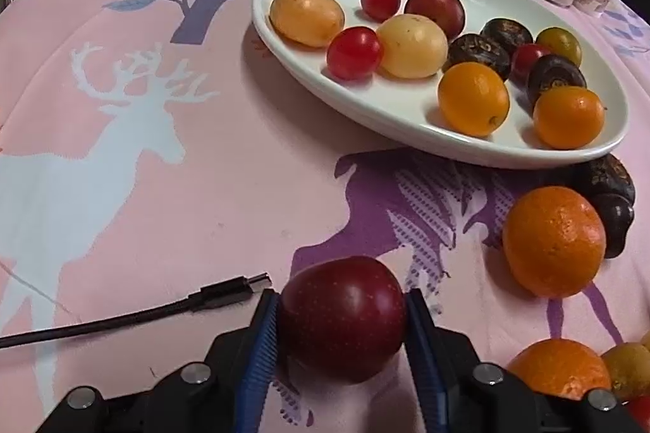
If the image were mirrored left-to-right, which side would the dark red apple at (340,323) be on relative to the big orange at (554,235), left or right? Right
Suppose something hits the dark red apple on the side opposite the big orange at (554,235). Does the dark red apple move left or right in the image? Right
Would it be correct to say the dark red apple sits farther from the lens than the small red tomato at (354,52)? No
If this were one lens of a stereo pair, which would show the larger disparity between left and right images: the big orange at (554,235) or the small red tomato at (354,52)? The big orange
